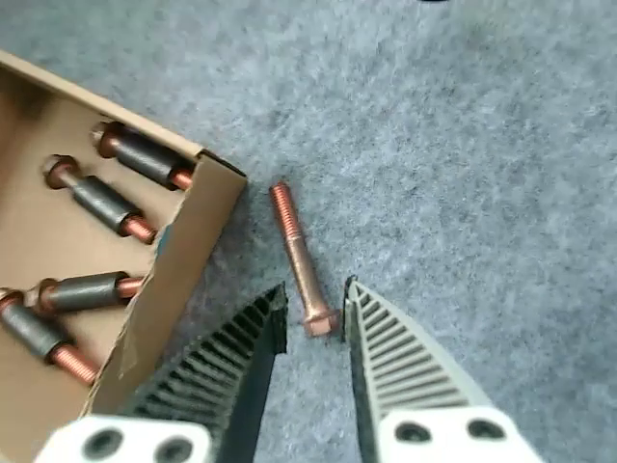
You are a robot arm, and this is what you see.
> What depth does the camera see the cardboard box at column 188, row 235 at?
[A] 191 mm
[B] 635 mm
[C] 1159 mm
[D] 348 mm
A
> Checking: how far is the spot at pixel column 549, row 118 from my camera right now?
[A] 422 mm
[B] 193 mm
B
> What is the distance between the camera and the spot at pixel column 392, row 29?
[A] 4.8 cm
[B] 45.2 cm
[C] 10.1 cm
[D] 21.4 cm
D
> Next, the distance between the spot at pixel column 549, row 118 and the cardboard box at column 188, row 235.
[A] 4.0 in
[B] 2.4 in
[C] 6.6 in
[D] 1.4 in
C
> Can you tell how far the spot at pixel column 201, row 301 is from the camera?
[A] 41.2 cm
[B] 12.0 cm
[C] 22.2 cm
C
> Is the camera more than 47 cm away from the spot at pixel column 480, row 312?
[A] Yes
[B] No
B
